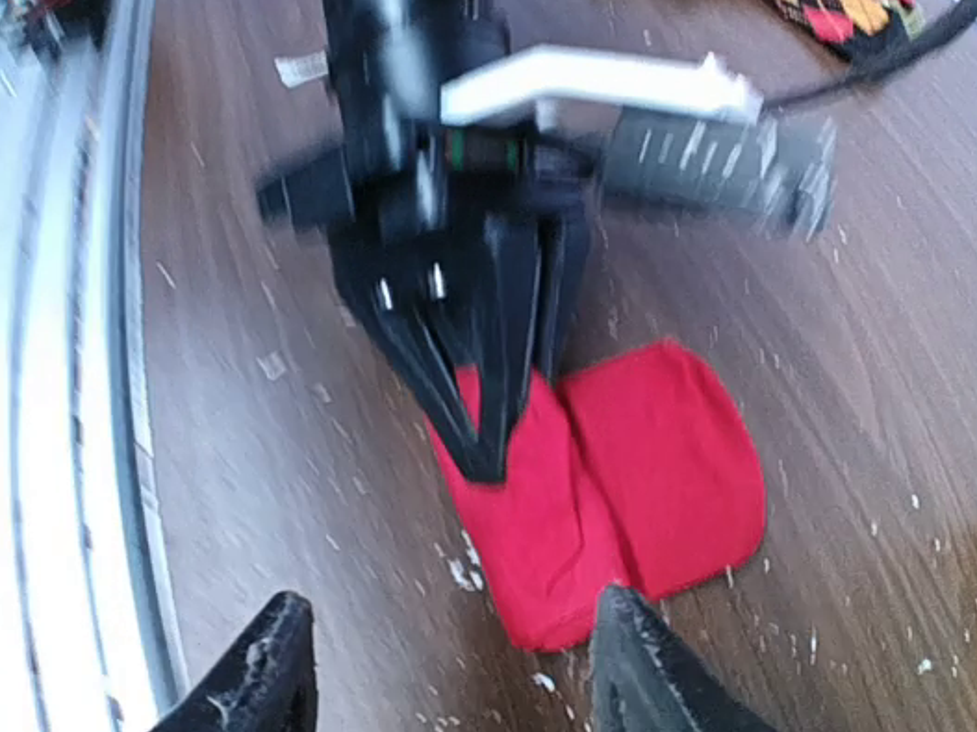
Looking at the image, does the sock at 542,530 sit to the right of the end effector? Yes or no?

yes

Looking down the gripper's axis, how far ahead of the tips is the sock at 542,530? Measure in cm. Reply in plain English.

Approx. 5.9 cm.

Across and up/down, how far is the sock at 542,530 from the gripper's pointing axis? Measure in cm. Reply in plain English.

Shift 2.5 cm right and 3.9 cm down.

